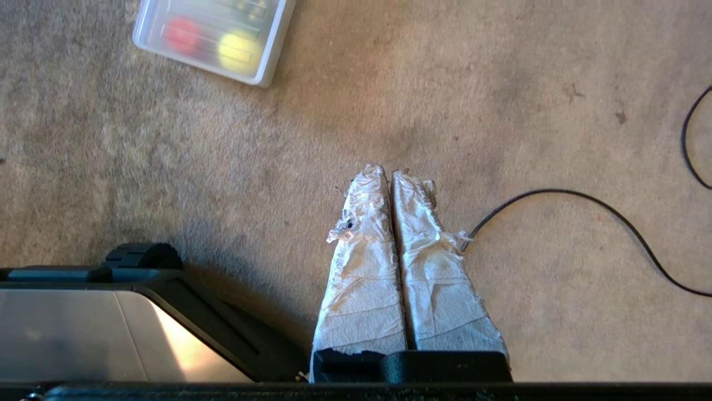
The box seen at 267,55 is at a depth of forty-eight centimetres.
The distance from the camera to the point at 644,218 comes out to fifty-six centimetres.
The point at 126,53 sits fifty-five centimetres from the camera.
Relative to the camera, the point at 571,62 sits at a depth of fifty-four centimetres.
The point at 237,34 appears at a camera distance of fifty centimetres.
From the viewpoint of this photo, the point at 581,24 is fifty-four centimetres away.
Looking through the camera, the point at 571,176 is about fifty-six centimetres away.
